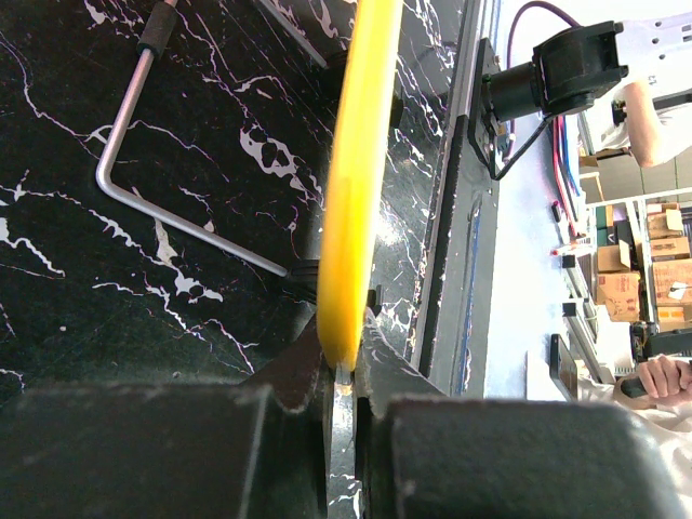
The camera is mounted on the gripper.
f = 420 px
Q1. Quick one: depth of the spot at (149, 443)? Reply in plain English.
A1. 1.2 in.

Q2. I'd like the distance from the camera to the spot at (507, 168). Reply in plain English.
A2. The depth is 21.3 in.

Q3. camera to the spot at (444, 181) longer than camera to the spot at (85, 228)?
A3. yes

